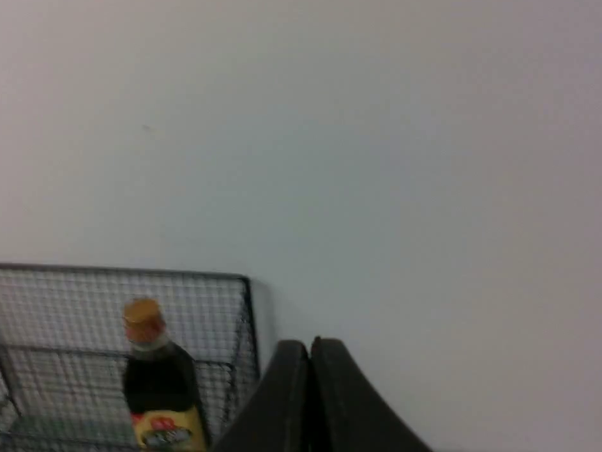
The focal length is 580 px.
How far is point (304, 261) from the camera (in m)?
0.606
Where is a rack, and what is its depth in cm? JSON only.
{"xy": [61, 311], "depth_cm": 70.2}
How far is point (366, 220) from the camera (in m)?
0.570
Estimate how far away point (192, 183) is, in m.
0.579
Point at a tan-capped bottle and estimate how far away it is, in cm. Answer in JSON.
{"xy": [159, 382], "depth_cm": 51.8}
